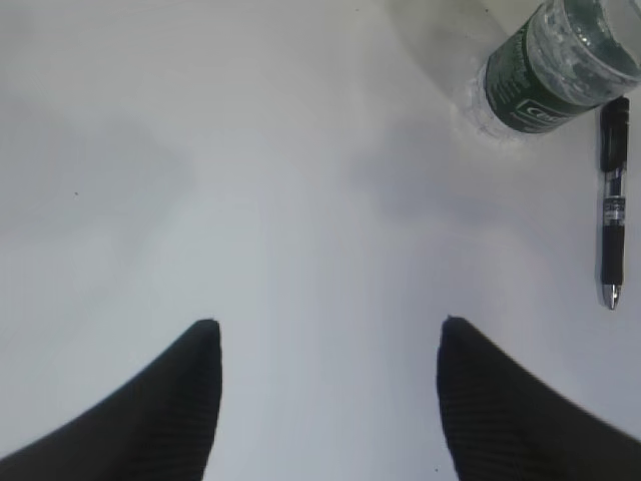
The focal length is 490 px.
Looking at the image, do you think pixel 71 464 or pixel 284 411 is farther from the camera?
pixel 284 411

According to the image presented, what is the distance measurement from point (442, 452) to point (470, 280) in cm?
10.9

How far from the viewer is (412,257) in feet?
1.044

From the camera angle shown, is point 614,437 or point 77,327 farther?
point 77,327

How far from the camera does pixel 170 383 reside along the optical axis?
88 mm

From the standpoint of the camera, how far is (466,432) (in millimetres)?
101

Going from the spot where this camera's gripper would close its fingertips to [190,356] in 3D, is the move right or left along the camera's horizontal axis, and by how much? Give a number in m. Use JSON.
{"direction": "left", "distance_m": 0.028}

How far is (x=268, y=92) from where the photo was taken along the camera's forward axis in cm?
32.0

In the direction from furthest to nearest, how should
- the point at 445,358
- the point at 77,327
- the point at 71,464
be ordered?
the point at 77,327 > the point at 445,358 > the point at 71,464

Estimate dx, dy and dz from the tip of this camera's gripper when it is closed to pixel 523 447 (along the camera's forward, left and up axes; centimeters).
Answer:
(-4.6, -2.8, -0.1)

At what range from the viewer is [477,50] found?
1.090 ft

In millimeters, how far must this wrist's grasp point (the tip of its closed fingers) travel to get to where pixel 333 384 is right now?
200

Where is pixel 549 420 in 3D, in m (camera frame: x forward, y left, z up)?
(0.076, -0.035, -0.030)

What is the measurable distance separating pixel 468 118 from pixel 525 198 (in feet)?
0.213

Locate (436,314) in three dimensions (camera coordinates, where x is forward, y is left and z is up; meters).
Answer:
(0.317, -0.074, -0.057)

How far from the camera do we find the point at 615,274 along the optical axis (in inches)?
12.57

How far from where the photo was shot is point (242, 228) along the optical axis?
312 millimetres

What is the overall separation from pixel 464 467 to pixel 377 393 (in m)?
0.214

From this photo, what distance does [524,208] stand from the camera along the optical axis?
1.070 feet

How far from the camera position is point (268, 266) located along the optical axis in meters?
0.312

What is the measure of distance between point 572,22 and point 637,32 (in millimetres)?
27

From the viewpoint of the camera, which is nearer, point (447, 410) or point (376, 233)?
point (447, 410)

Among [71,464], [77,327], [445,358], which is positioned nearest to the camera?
[71,464]

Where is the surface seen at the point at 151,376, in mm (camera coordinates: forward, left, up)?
(91, 31, -28)

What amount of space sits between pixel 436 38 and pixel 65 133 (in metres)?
0.246

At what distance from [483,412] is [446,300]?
9.15 inches

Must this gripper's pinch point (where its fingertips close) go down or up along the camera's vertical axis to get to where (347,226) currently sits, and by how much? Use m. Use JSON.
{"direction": "up", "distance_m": 0.030}
